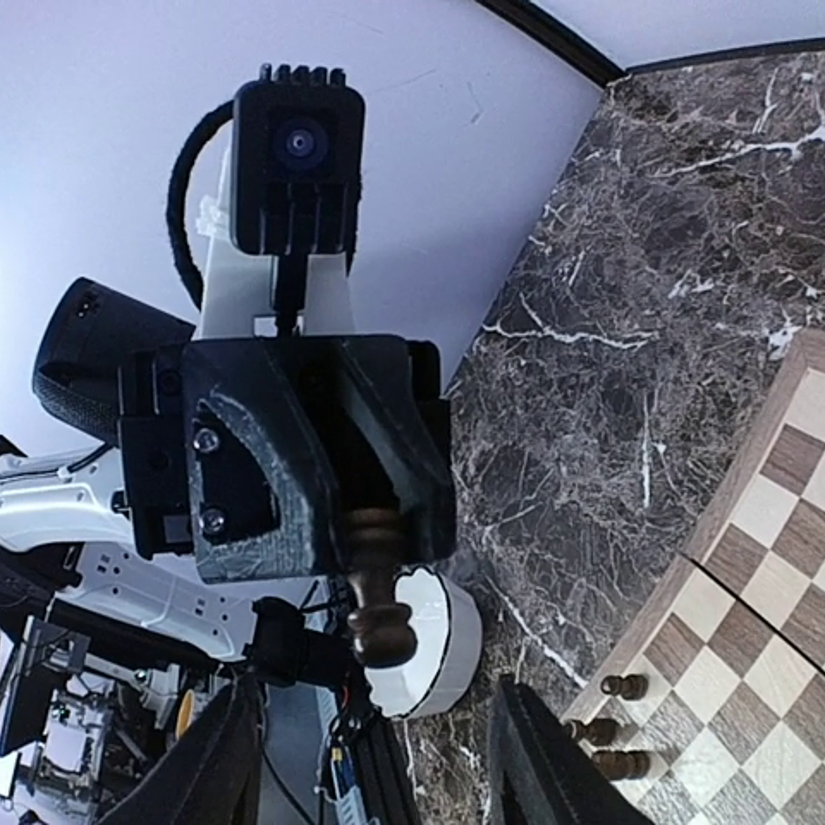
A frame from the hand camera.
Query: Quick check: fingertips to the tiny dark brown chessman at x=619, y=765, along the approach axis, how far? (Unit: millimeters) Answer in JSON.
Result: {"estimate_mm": 80}
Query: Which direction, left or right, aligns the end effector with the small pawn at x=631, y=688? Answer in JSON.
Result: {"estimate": "right"}
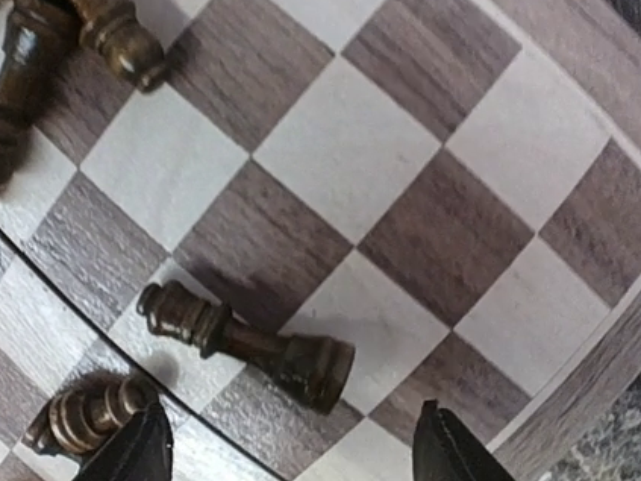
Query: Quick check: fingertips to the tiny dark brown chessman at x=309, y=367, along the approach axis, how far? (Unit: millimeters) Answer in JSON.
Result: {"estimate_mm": 16}
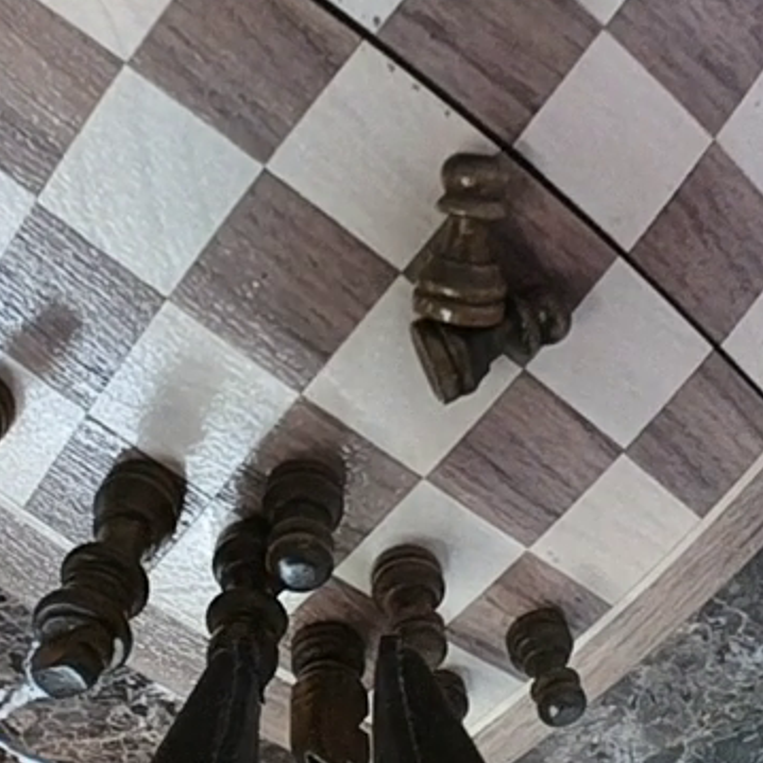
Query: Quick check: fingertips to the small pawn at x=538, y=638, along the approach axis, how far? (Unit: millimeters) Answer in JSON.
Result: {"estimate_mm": 38}
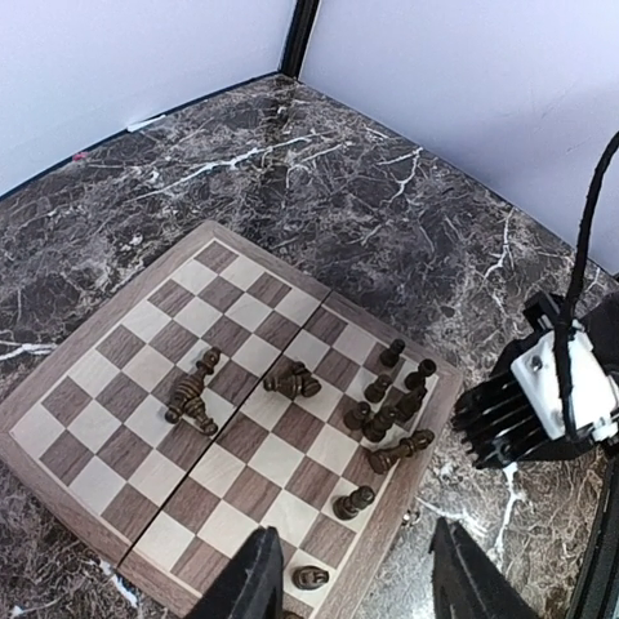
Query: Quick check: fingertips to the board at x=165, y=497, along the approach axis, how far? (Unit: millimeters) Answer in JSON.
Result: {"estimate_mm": 122}
